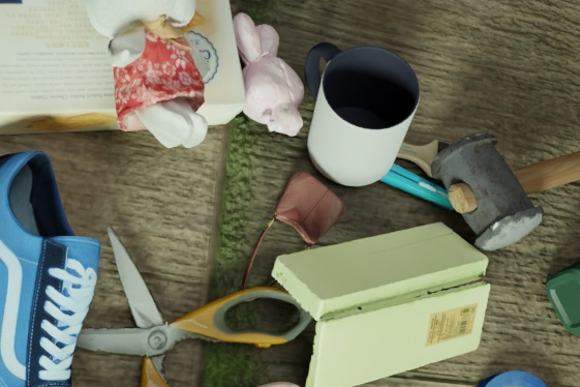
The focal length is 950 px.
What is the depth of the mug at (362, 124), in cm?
79.2
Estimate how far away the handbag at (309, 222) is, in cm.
78.8
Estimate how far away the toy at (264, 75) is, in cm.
80.3
